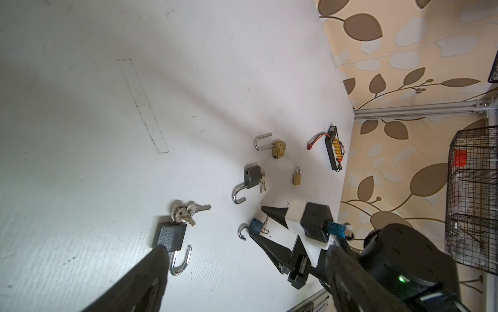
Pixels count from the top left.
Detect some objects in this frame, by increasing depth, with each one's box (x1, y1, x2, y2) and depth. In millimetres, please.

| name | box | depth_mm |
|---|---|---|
| black padlock | [156, 222, 187, 252] | 193 |
| silver key | [177, 207, 195, 226] | 209 |
| silver key | [187, 204, 211, 216] | 222 |
| black padlock | [244, 165, 261, 189] | 286 |
| brass padlock | [272, 141, 286, 159] | 341 |
| brass padlock | [293, 166, 301, 186] | 415 |

